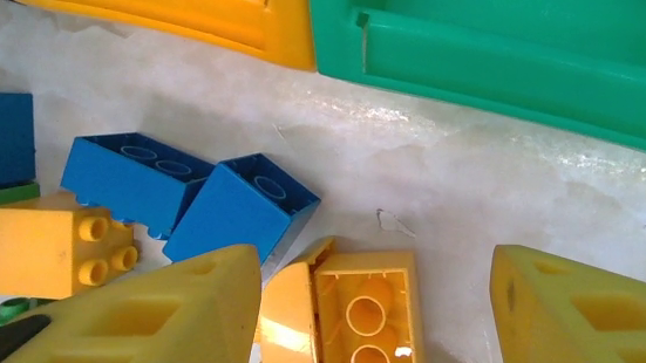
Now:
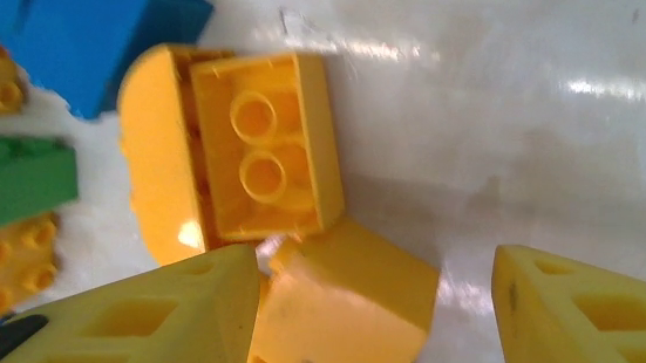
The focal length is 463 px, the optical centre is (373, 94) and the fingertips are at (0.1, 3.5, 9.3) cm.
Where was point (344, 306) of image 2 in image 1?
out of view
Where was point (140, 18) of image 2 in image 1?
[282, 234]
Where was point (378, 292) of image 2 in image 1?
out of view
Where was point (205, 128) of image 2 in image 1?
[323, 319]
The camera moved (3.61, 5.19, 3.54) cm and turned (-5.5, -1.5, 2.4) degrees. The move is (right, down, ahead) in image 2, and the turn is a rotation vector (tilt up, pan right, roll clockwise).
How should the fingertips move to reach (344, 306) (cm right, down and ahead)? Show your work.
Same point in image 1: out of view, so can't triangulate
Depth ≈ 11.2 cm
Right of the camera = (x − centre x) × depth ÷ focal length = (344 − 373) × 11.2 ÷ 463 = -0.7 cm
Down from the camera = (y − centre y) × depth ÷ focal length = (306 − 94) × 11.2 ÷ 463 = 5.1 cm
From the fingertips = (right, down, depth) − fingertips = (-0.7, 5.1, 11.2) − (0.1, 3.5, 9.3) = (-0.8, 1.6, 1.9) cm
Would closing now pinch that exact spot? no
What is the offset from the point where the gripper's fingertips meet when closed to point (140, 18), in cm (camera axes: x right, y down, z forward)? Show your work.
Same point in image 1: (282, 234)
Lens distortion: small
Without the rotation = (282, 234) rotated by (5.5, 1.5, -2.4) degrees = (301, 190)
Shift in y = 190 − 18 = 172 px
Pixels from centre = 190 − 94 = 96 px
Depth = (focal length × move down − pixels from centre × move ahead) ÷ shift = (463 × 5.19 − 96 × 3.54) ÷ 172 = (2402.97 − 339.84) ÷ 172 = 2063.13 ÷ 172 = 12.0 cm
Right of the camera = (x − centre x) × depth ÷ focal length = (140 − 373) × 12.0 ÷ 463 = -6.0 cm
Down from the camera = (y − centre y) × depth ÷ focal length = (18 − 94) × 12.0 ÷ 463 = -2.0 cm
From the fingertips = (right, down, depth) − fingertips = (-6.0, -2.0, 12.0) − (0.1, 3.5, 9.3) = (-6.1, -5.5, 2.7) cm
Would closing now pinch that exact spot? no
